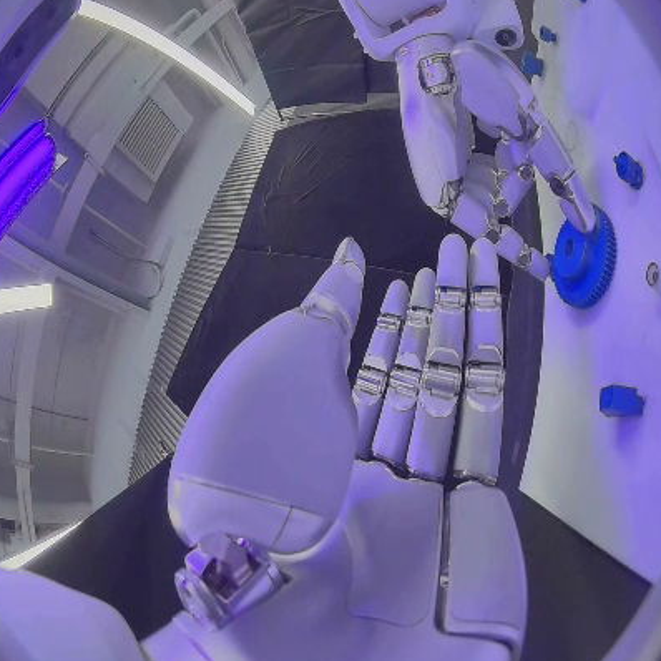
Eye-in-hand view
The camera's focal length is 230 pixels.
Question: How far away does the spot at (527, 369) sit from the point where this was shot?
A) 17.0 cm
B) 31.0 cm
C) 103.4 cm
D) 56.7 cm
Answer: A

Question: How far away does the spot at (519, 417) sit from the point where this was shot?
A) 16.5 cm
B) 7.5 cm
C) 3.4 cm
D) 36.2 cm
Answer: A

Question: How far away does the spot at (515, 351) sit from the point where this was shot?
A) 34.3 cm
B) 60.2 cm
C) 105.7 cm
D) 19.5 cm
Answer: D

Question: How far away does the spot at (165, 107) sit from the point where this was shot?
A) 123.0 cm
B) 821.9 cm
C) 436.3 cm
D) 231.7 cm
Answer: A

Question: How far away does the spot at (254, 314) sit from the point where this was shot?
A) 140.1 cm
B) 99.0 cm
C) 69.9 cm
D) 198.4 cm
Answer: B

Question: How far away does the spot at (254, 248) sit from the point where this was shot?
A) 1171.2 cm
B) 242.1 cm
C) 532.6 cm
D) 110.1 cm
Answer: D

